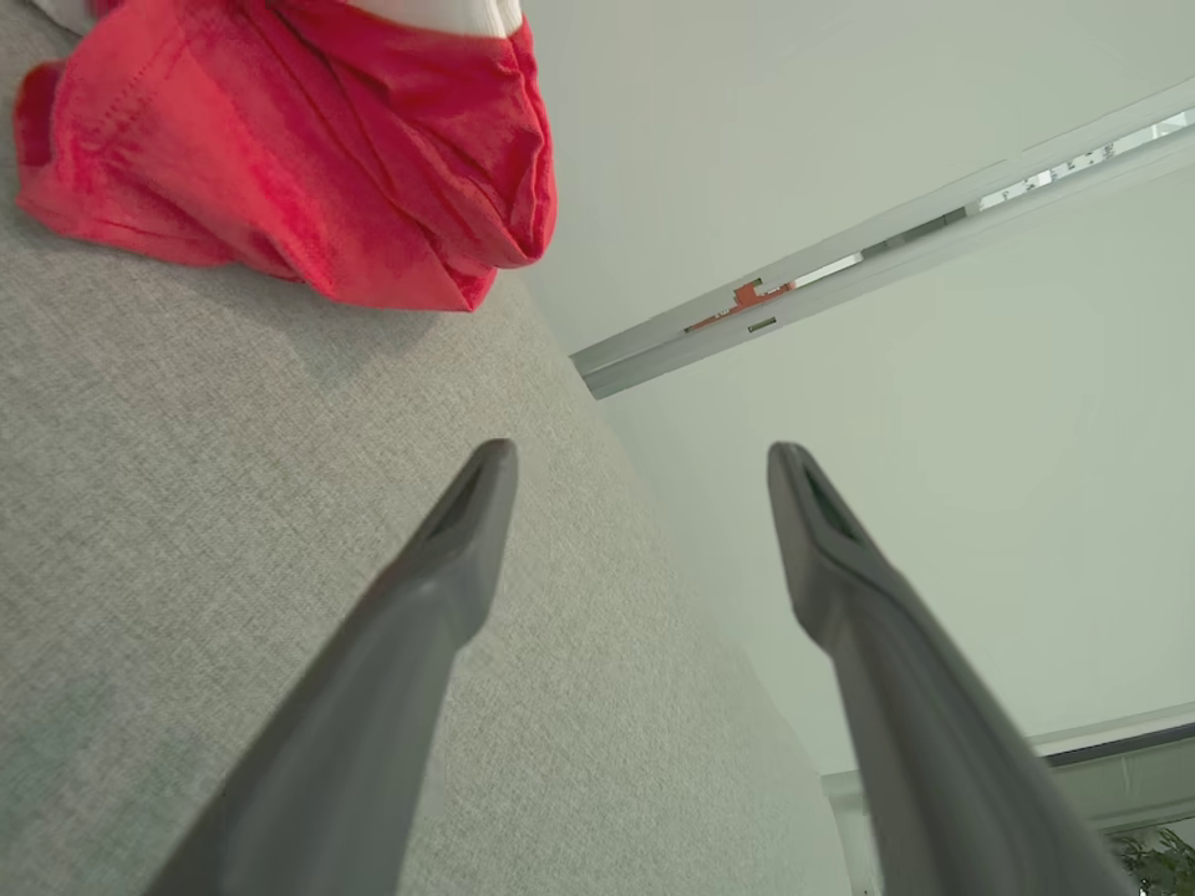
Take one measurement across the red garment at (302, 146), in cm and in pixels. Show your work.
Real span ~ 14.4 cm
Edges: (16, 110), (552, 178)
Span in pixels = sqrt((552 - 16)**2 + (178 - 110)**2) = 540 px
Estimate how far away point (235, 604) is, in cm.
16.7
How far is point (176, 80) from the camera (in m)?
0.156
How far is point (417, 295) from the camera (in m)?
0.226
